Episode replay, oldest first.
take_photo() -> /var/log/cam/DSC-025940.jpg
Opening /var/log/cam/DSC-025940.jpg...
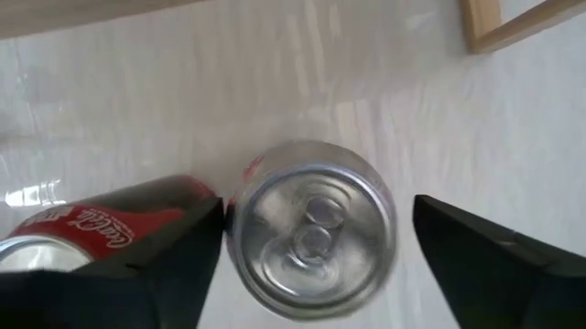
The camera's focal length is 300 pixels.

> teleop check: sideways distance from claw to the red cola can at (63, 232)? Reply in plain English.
It comes to 8.6 cm to the left.
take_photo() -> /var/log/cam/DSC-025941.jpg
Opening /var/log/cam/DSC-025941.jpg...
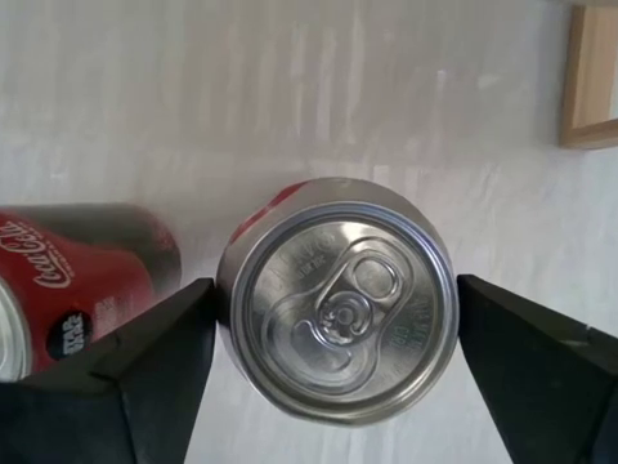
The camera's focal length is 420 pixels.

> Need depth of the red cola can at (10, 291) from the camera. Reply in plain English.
I'd estimate 9.2 cm.
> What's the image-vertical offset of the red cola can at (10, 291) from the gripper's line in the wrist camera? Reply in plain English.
Approximately 1.1 cm up.
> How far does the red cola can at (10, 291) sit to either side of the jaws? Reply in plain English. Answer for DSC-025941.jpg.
Roughly 7.4 cm to the left for the red cola can at (10, 291).
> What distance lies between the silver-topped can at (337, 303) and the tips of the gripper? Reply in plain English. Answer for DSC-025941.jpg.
1.3 cm in a straight line.
